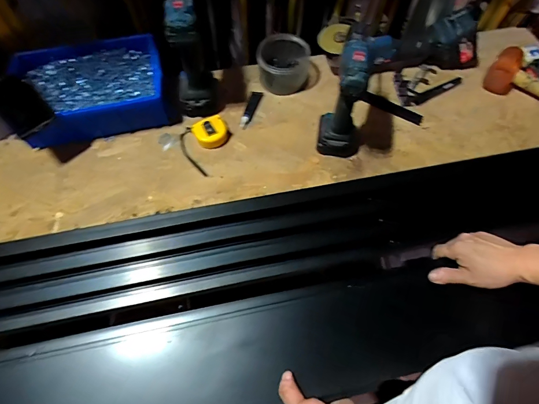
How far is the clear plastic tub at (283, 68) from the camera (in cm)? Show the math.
Opposite edges: (283, 33), (283, 95)
Actual size ≈ 14.2 cm
Size in the image = 95 − 33 = 62 px
Focal length ≈ 330 px
Depth = focal length × actual size / size in the image = 330 × 14.2 / 62 = 75.6 cm
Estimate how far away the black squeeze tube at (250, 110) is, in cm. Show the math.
Opposite edges: (258, 91), (241, 127)
Actual size ≈ 8.8 cm
Size in the image = √((258 − 241)² + (127 − 91)²) = 40 px
Depth = focal length × actual size / size in the image = 330 × 8.8 / 40 = 72.6 cm
